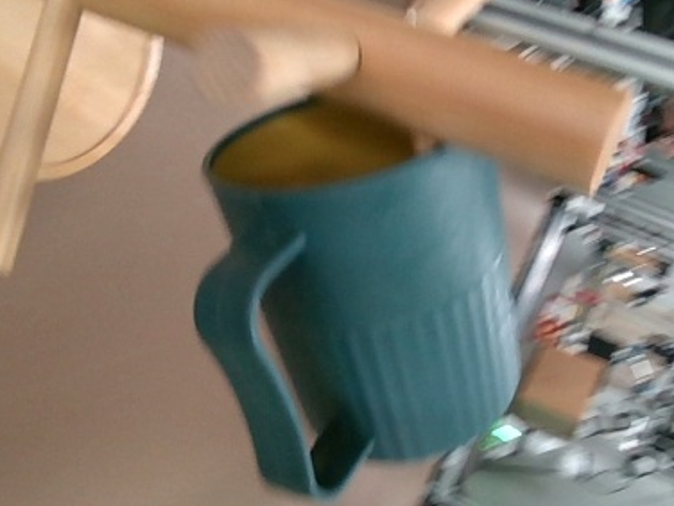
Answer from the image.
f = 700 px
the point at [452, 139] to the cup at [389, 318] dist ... 0.048 m
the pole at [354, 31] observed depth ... 0.157 m
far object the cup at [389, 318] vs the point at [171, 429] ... the point at [171, 429]
